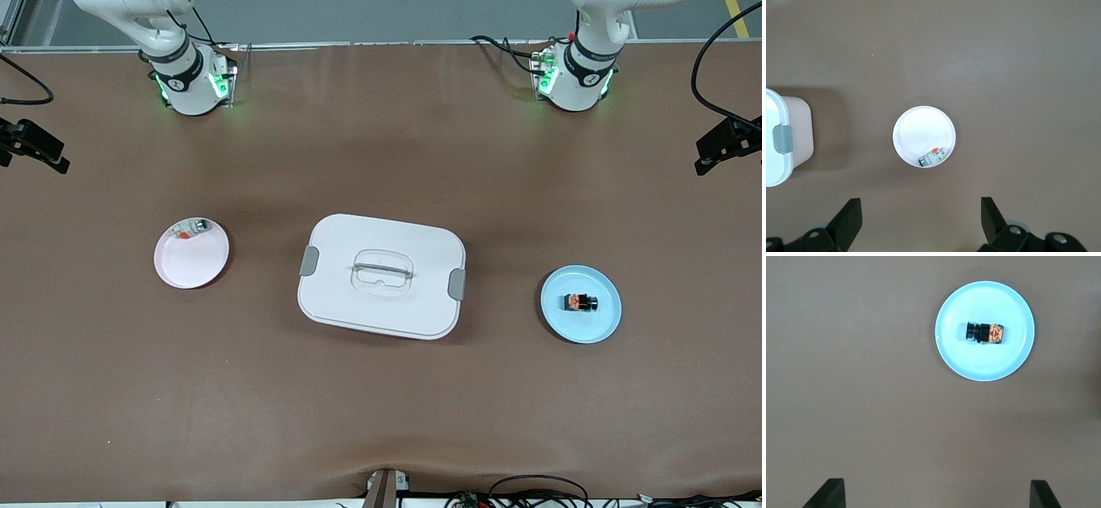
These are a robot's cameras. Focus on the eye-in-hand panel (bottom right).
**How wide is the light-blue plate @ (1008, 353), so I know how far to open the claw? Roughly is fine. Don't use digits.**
Nineteen centimetres.

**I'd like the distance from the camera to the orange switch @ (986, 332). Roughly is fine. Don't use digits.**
Fifty-seven centimetres.

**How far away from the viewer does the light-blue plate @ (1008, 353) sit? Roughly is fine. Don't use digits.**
Sixty centimetres.

